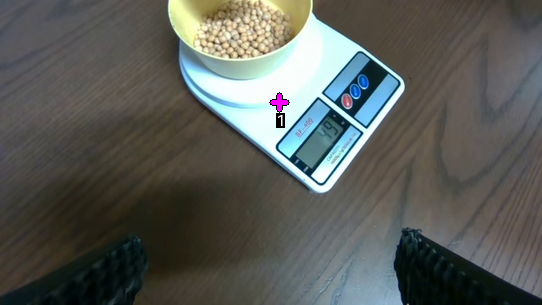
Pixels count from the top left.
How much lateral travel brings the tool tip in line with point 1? From here, 0.3 in right.
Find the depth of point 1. It's 10.1 in away.
